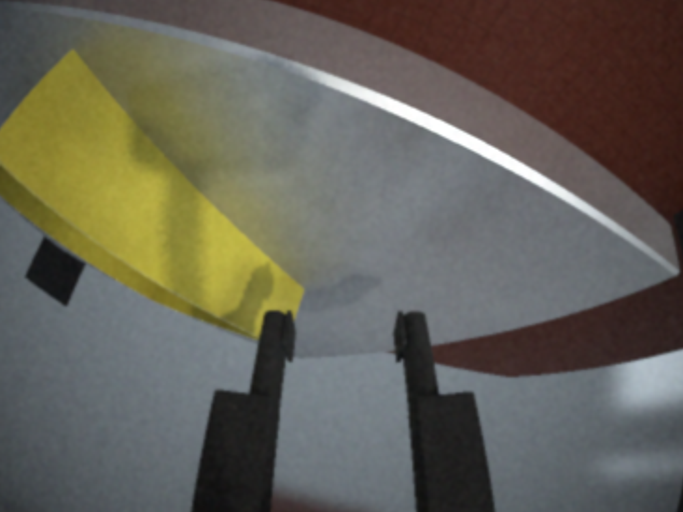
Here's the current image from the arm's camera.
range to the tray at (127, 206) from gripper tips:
4.0 inches
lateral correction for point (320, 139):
left 0.3 inches
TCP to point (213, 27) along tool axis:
0.3 inches
